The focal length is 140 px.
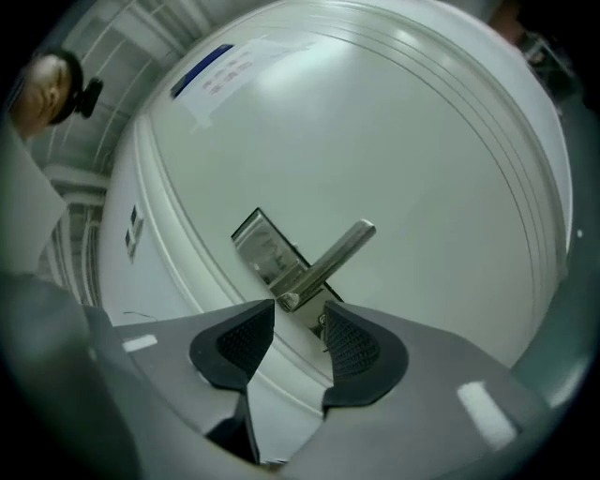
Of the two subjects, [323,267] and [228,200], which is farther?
[228,200]

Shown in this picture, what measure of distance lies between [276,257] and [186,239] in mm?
204

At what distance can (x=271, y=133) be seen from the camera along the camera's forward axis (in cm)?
19.9

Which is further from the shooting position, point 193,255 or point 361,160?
point 193,255

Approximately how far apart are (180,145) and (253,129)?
0.215 m

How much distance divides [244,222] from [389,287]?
234mm

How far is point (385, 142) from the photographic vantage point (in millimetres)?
164

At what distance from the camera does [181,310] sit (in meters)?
0.268

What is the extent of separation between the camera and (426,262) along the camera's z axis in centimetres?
16.0

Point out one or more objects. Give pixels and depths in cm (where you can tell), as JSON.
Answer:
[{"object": "plate", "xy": [266, 248], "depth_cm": 19.7}, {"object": "handle", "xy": [333, 259], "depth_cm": 13.4}, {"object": "small key", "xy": [322, 323]}]

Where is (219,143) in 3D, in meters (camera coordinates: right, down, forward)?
(-0.150, -0.174, 0.221)

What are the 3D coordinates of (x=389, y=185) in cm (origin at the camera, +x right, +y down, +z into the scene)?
(12.3, -6.8, 16.7)

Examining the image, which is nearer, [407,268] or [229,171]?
[407,268]

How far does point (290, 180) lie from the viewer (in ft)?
0.641

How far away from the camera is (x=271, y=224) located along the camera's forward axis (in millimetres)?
199

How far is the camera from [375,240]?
0.175m

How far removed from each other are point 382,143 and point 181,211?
38.7cm

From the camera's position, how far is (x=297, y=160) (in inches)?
7.56
